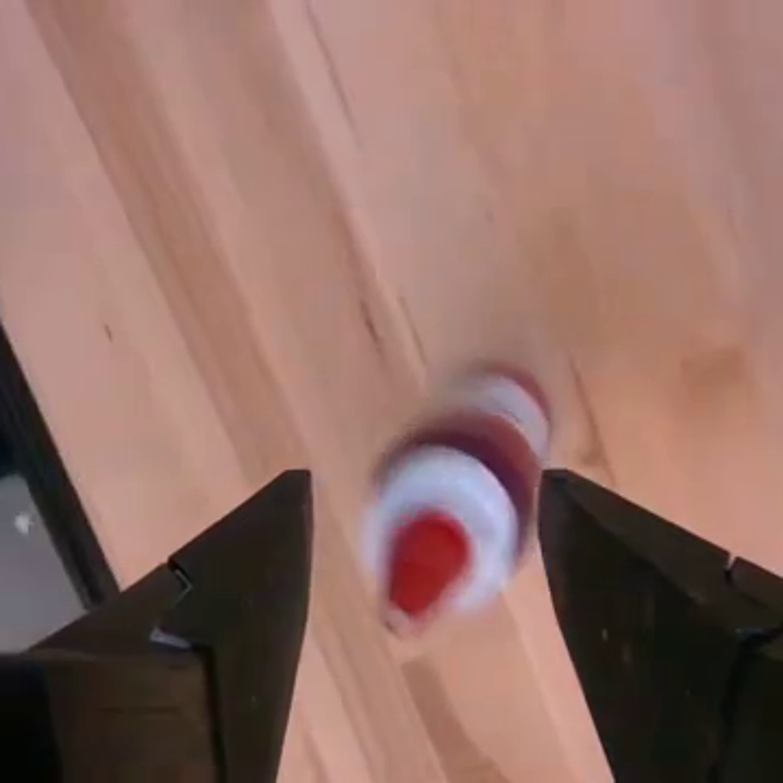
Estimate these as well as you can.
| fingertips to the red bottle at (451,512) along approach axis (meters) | 0.013 |
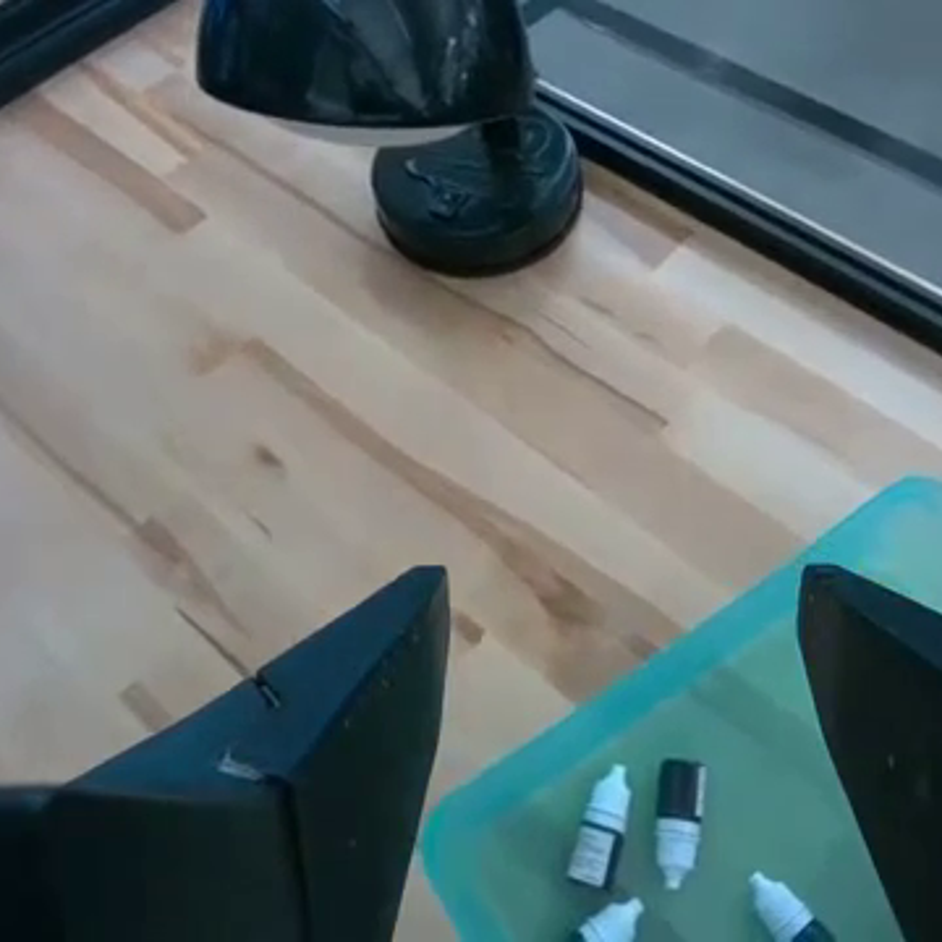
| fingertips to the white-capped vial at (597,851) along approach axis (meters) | 0.169 |
